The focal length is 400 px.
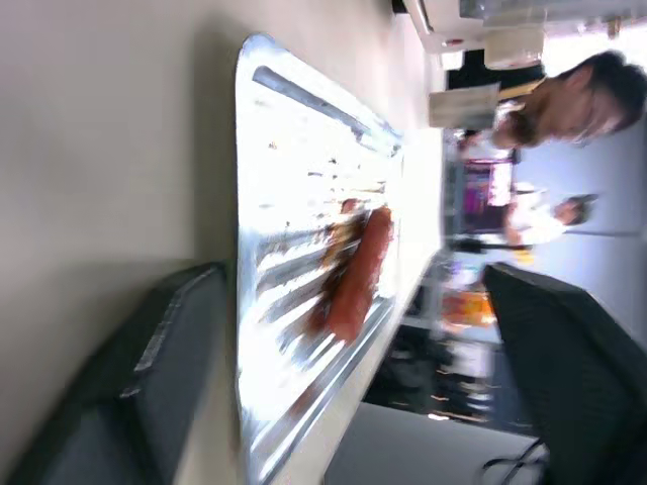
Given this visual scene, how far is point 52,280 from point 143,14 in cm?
5.3

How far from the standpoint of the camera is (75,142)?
0.07 meters

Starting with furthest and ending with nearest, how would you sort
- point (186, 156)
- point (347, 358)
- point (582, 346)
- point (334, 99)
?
1. point (347, 358)
2. point (334, 99)
3. point (186, 156)
4. point (582, 346)

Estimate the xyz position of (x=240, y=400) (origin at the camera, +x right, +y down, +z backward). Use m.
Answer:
(-0.022, 0.041, -0.102)

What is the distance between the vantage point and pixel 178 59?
8.5cm

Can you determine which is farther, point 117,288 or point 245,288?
point 245,288

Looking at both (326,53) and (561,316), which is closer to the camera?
(561,316)

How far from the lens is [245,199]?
9.9 centimetres

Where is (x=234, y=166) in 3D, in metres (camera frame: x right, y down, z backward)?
(-0.023, -0.020, -0.101)

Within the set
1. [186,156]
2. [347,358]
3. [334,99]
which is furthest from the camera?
[347,358]

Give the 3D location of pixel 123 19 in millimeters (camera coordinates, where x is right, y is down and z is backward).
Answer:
(-37, -42, -73)

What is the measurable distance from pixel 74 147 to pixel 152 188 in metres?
0.02

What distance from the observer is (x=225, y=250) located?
0.10m

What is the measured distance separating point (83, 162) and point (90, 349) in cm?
3.2

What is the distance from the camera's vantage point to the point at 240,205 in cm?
9.9

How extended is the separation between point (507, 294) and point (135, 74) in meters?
0.09

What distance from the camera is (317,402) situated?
0.17m

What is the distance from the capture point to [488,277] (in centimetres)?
9.9

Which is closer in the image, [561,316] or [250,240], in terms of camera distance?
[561,316]

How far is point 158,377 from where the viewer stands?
0.06 metres

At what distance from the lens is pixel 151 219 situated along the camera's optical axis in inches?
3.18

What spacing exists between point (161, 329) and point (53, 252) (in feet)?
0.07
